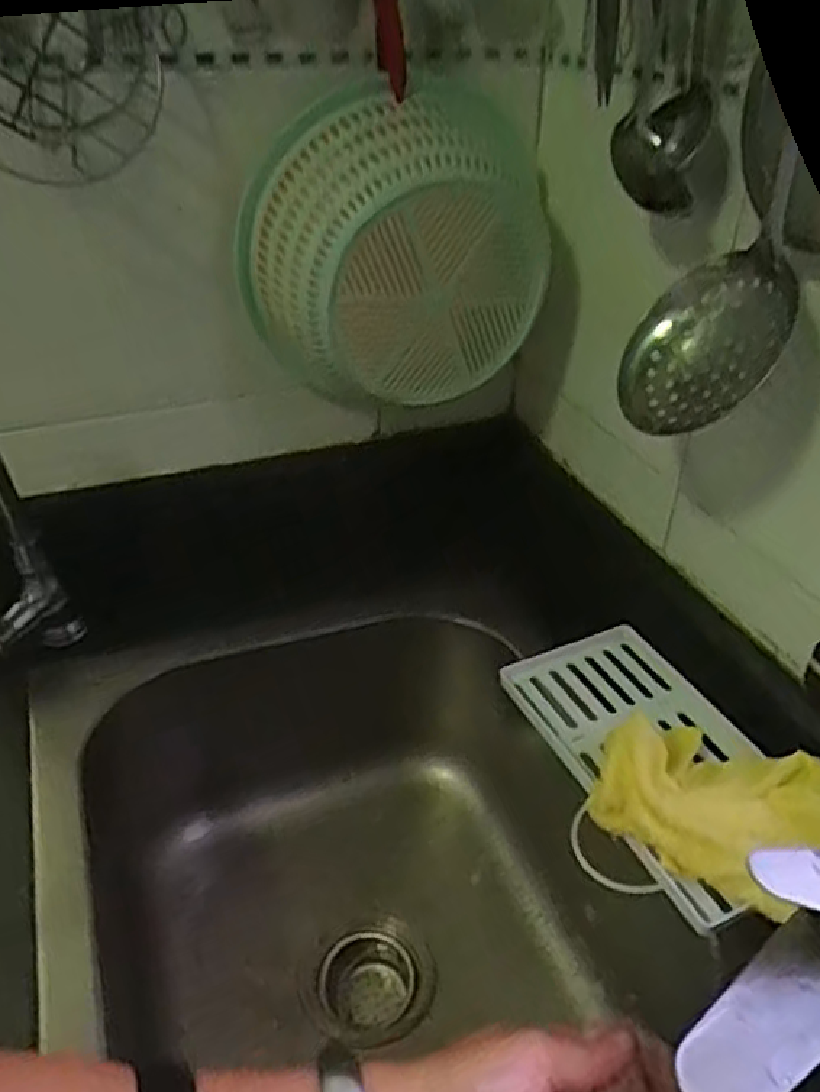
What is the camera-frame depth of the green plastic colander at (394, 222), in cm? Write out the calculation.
Opposite edges: (423, 75), (423, 406)
Physical size across the view ≈ 26.6 cm
Size in pixels = 406 − 75 = 331 px
Focal length ≈ 840 px
Distance = focal length × physical size / size in pixels = 840 × 26.6 / 331 = 67.5 cm
